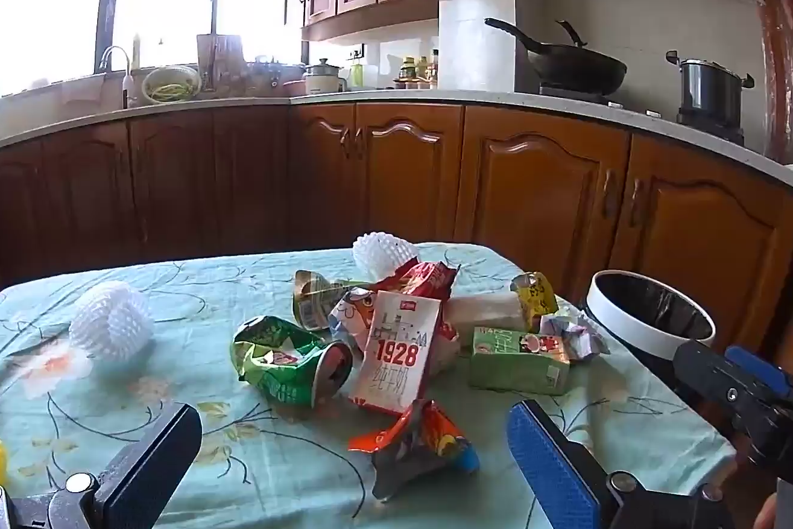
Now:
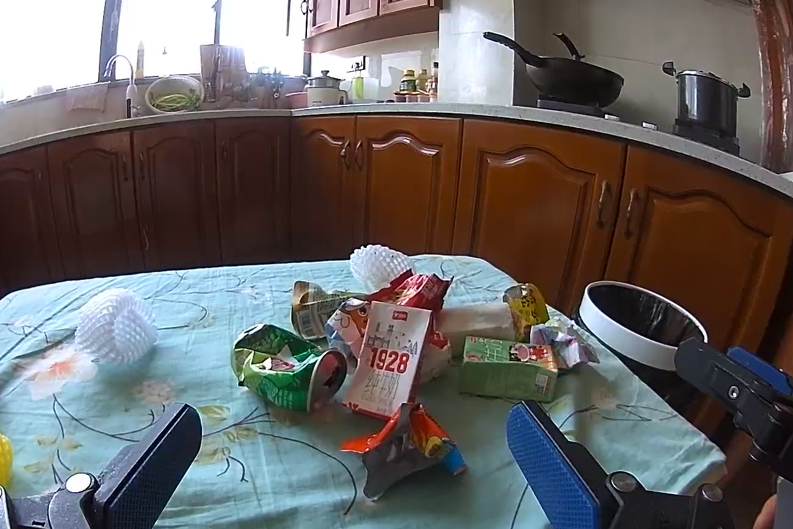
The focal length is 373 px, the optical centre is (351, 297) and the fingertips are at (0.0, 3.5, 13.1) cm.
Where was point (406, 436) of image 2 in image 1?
[416, 434]
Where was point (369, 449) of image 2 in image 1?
[379, 448]
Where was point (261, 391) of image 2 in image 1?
[263, 386]
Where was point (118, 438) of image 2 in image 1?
[114, 438]
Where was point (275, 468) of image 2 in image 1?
[279, 469]
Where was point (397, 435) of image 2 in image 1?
[407, 432]
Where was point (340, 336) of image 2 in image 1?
[344, 328]
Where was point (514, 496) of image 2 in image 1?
[527, 496]
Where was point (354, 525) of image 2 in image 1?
[363, 528]
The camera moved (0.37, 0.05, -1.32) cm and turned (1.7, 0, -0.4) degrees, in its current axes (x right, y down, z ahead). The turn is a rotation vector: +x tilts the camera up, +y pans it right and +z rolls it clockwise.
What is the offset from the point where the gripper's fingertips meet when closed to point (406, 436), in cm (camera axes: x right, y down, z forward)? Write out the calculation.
In image 1: (416, 434)
Lens distortion: small
Without the rotation = (416, 434) rotated by (-1.7, 0, 0.4) degrees = (416, 447)
Shift in y = 447 − 436 = 11 px
Pixels from centre = 447 − 297 = 150 px
Depth = (focal length × move down − pixels from centre × move ahead) ÷ shift = (373 × 0.05 − 150 × (-1.32)) ÷ 11 = (18.65 − (-198)) ÷ 11 = 216.65 ÷ 11 = 19.7 cm
Right of the camera ≈ 3.1 cm
Down from the camera ≈ 7.8 cm
From the fingertips = (right, down, depth) − fingertips = (3.1, 7.8, 19.7) − (0.0, 3.5, 13.1) = (3.1, 4.3, 6.6) cm
Between the fingers? no
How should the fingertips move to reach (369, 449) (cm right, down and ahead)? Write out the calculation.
In image 1: (379, 448)
Lens distortion: small
Without the rotation = (379, 448) rotated by (-1.7, 0, 0.4) degrees = (378, 461)
Shift in y = 461 − 449 = 12 px
Pixels from centre = 461 − 297 = 164 px
Depth = (focal length × move down − pixels from centre × move ahead) ÷ shift = (373 × 0.05 − 164 × (-1.32)) ÷ 12 = (18.65 − (-216.48)) ÷ 12 = 235.13 ÷ 12 = 19.6 cm
Right of the camera ≈ 1.0 cm
Down from the camera ≈ 8.4 cm
From the fingertips = (right, down, depth) − fingertips = (1.0, 8.4, 19.6) − (0.0, 3.5, 13.1) = (1.0, 4.9, 6.5) cm
Between the fingers? no
